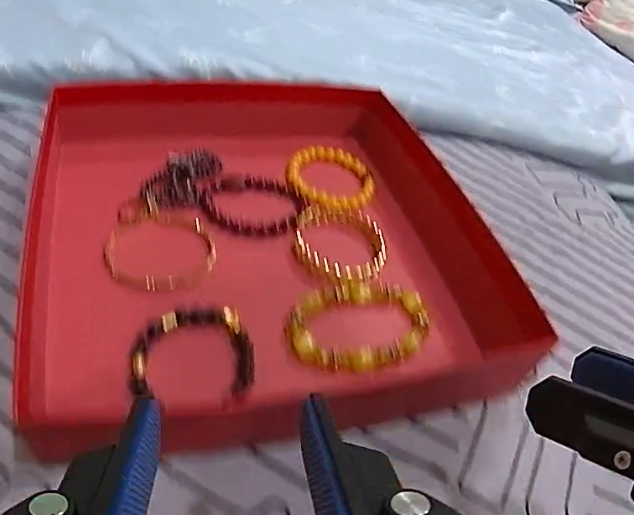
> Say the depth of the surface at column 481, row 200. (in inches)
15.4in
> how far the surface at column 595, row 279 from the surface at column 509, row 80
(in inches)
10.5in
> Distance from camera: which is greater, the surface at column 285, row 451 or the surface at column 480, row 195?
The surface at column 480, row 195
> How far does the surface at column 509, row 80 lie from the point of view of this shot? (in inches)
20.7in
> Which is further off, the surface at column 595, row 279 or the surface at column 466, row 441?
The surface at column 595, row 279
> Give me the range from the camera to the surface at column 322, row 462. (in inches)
3.8in
